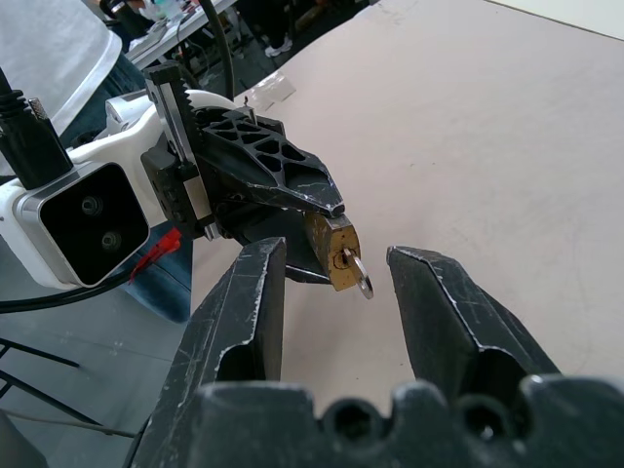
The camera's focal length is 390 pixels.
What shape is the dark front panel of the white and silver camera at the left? A square with rounded corners
Which has the larger distance to the camera, the point at (94, 246) or the inserted key at (359, 280)? the point at (94, 246)
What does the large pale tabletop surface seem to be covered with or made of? It seems to be covered with a smooth, paper-like or laminate material.
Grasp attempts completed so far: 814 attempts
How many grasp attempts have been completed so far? 814 grasp attempts have been completed so far.
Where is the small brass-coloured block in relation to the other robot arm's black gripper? Held between its jaws
If I'm looking through this camera, how far away is the point at (214, 230), in m? about 0.165m
